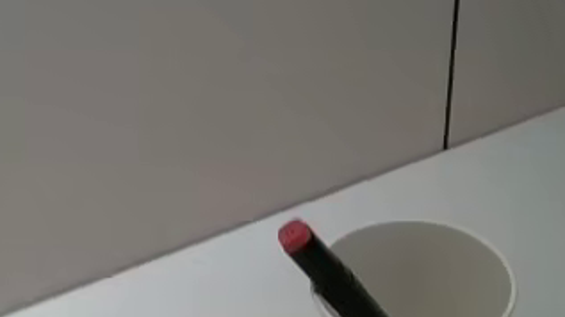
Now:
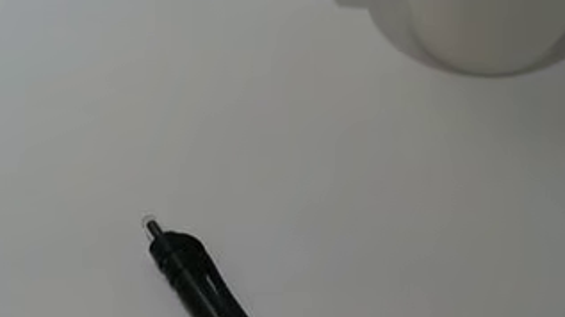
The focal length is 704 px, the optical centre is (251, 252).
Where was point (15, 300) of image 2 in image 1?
out of view
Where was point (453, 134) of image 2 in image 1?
out of view
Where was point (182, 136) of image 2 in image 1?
out of view
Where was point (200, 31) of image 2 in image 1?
out of view
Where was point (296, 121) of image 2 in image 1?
out of view
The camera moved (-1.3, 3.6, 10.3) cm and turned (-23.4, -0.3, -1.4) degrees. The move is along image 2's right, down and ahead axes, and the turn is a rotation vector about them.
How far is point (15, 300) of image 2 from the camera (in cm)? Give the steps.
Match in image 1: out of view, so can't triangulate
Depth ≈ 23.8 cm
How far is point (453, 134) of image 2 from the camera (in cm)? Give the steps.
Match in image 1: out of view, so can't triangulate
Depth ≈ 26.7 cm
